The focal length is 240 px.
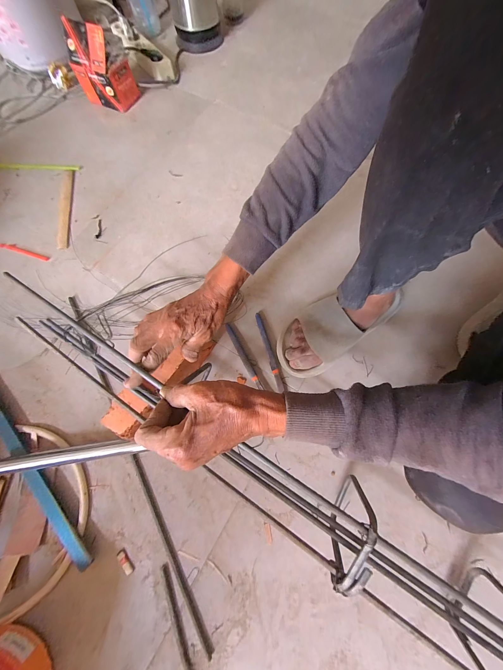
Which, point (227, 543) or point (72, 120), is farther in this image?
point (72, 120)

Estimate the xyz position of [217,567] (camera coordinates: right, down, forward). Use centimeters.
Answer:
(-5.2, 35.5, 36.1)

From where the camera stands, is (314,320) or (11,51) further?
(11,51)

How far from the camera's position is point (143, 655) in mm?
332

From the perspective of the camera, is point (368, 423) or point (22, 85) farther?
point (22, 85)

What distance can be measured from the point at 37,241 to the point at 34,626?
0.684m

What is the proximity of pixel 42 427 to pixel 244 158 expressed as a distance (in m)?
0.768

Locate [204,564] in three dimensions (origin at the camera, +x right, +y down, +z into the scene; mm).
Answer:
(-72, 350, 360)

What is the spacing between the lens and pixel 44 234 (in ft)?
1.789

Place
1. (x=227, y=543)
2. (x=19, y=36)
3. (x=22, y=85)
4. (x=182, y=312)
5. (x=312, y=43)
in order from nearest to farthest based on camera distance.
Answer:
(x=182, y=312)
(x=227, y=543)
(x=19, y=36)
(x=22, y=85)
(x=312, y=43)

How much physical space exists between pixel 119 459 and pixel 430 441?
451mm

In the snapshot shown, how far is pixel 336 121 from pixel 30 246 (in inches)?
26.00

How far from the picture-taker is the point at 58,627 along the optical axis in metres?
0.335

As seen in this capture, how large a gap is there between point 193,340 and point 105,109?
2.678 ft

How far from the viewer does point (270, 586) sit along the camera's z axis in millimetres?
352

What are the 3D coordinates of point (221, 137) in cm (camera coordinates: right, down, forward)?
(-8.2, -55.0, 65.7)

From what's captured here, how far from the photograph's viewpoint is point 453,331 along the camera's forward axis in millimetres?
476

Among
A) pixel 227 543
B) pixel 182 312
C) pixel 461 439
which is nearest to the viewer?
pixel 461 439

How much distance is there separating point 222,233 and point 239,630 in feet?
2.286

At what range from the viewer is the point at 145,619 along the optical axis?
341 millimetres

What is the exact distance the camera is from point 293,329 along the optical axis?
17.78 inches

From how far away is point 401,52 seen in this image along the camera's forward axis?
17.6 cm

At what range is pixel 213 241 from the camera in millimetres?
537
